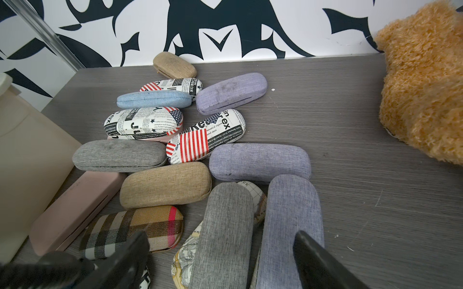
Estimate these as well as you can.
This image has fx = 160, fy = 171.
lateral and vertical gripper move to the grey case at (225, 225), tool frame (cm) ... right: 0.1 and down: 6.4
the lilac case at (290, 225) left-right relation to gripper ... right
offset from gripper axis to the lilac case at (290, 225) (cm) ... right: 7.0 and down: 5.8
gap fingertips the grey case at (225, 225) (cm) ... 8.7
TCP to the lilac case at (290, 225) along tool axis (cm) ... 5.6
